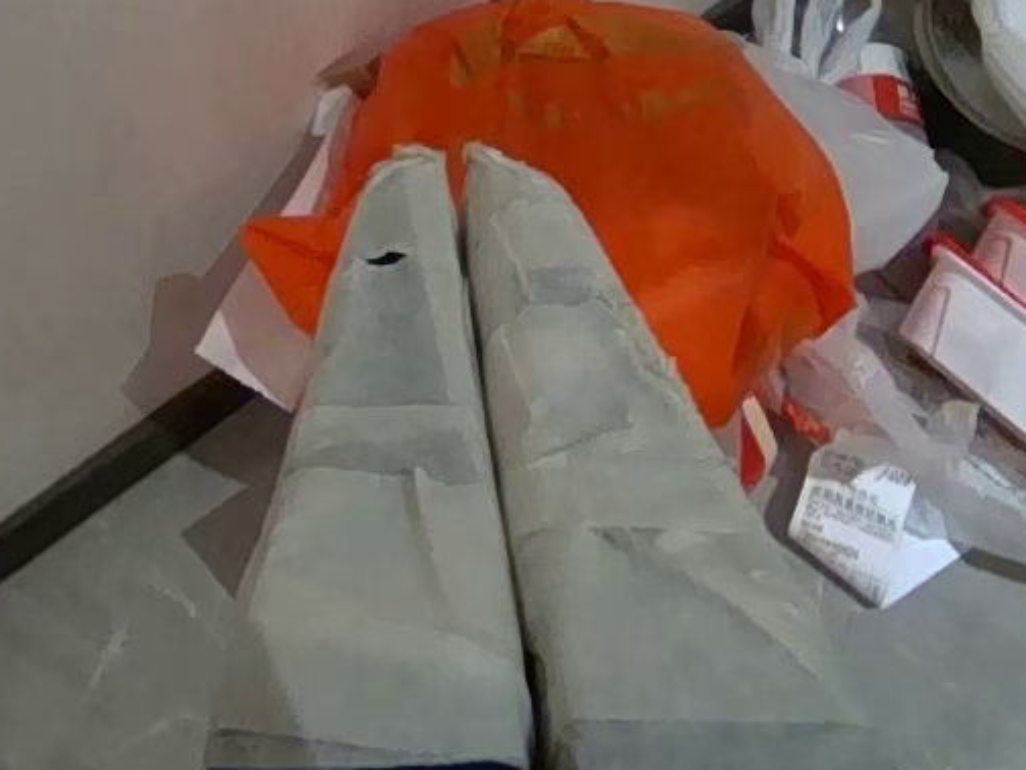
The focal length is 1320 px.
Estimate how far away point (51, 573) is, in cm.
75.2
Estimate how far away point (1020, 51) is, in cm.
77.3
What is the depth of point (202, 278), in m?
0.665
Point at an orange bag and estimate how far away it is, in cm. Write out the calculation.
Position in the image: (611, 92)
Opposite edges: (422, 25), (738, 398)
Size in the image = √((738 - 422)² + (398 - 25)²) = 489 px
Real size ≈ 20.0 cm
Distance = focal length × real size / size in the image = 1320 × 20.0 / 489 = 54.0 cm
